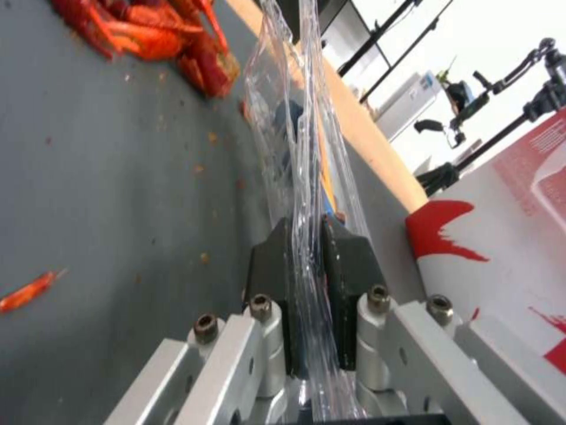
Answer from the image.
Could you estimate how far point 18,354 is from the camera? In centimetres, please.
8.1 centimetres
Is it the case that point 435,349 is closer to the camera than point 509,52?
yes
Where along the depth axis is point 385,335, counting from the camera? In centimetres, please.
8.5 centimetres
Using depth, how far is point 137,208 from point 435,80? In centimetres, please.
309.3 centimetres
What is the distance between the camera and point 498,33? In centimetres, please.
236.0 centimetres
